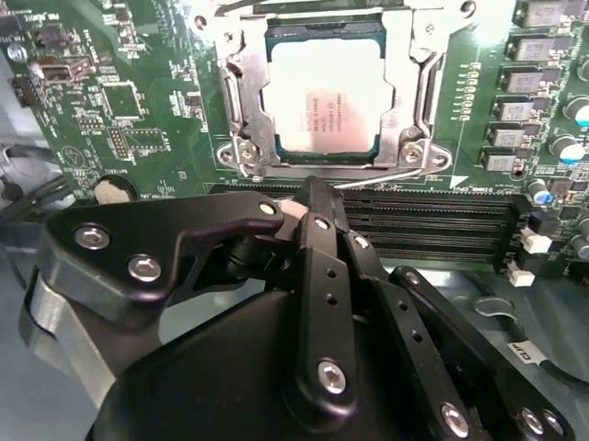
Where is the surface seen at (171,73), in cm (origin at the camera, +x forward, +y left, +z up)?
(15.4, 5.2, 6.2)

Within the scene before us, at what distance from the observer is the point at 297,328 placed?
72 mm

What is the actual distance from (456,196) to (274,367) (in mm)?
128

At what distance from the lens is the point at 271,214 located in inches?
4.34

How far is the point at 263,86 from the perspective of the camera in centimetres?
14.3

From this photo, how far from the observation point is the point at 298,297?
0.082 m

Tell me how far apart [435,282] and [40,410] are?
0.190m

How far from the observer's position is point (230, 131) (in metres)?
0.159

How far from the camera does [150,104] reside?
16.4 centimetres

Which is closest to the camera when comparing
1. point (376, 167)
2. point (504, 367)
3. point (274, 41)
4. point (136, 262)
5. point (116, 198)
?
point (136, 262)

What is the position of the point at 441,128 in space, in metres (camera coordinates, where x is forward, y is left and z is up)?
(0.147, -0.060, 0.037)

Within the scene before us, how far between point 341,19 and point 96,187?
0.147 m

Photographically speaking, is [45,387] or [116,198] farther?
[116,198]

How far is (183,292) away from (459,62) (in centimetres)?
12.3

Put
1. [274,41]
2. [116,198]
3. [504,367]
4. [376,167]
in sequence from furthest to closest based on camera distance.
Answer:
[116,198]
[376,167]
[274,41]
[504,367]

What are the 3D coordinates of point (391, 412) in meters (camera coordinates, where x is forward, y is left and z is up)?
(0.070, -0.019, -0.038)

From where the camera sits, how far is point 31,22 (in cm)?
15.1

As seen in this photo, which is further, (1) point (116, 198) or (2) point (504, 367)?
(1) point (116, 198)

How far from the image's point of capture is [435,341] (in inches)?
4.03

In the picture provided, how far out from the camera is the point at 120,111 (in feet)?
0.554

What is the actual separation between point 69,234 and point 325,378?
5.4cm
